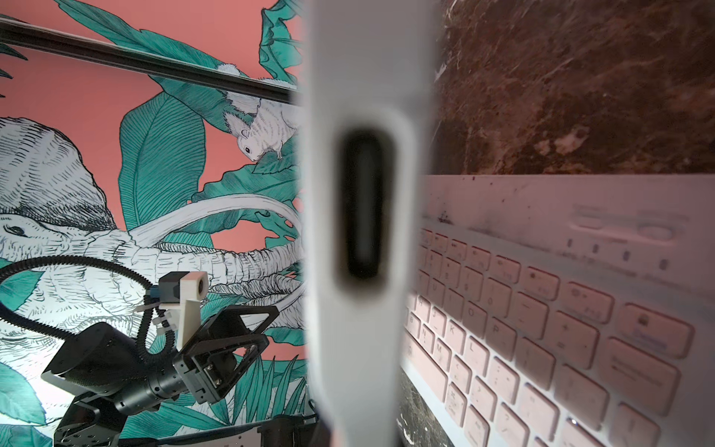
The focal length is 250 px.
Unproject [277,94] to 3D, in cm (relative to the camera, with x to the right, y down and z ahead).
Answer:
(-21.5, -35.4, 70.1)

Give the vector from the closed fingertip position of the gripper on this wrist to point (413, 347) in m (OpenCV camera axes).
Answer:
(0.045, 0.034, 0.099)

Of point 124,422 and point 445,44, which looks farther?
point 124,422

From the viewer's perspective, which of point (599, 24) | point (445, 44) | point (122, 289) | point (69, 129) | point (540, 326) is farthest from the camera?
point (122, 289)

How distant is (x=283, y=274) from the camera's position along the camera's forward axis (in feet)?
2.614

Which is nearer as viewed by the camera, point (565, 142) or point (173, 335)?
point (565, 142)

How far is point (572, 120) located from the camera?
0.460ft

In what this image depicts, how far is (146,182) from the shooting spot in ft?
2.129

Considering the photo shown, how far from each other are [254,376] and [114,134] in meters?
0.745

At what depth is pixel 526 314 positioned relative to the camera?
10.9 centimetres

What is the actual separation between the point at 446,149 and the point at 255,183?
0.621 metres

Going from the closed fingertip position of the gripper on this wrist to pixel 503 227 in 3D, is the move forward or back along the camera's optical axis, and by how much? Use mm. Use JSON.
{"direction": "forward", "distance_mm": 24}

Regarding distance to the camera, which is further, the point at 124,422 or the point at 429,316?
the point at 124,422

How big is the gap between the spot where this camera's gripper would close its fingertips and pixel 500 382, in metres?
0.078

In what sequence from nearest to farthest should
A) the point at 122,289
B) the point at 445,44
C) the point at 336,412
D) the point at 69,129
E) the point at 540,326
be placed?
the point at 336,412 < the point at 540,326 < the point at 445,44 < the point at 69,129 < the point at 122,289

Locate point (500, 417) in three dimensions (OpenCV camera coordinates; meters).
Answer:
(0.071, 0.085, 0.121)

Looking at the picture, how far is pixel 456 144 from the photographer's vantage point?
8.96 inches

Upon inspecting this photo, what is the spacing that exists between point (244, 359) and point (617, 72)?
0.397 metres

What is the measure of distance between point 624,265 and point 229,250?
0.800m

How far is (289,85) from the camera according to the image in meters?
0.679

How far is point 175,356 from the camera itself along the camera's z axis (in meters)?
0.293

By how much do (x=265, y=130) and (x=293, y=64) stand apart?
218 mm

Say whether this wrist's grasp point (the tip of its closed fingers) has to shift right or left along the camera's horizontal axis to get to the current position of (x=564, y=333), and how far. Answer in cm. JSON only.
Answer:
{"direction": "right", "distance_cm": 7.9}

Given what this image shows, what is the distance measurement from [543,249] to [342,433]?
0.321 ft

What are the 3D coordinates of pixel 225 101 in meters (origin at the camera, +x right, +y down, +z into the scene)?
(-0.349, -0.325, 0.679)

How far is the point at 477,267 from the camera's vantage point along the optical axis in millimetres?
135

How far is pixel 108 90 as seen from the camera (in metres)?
0.600
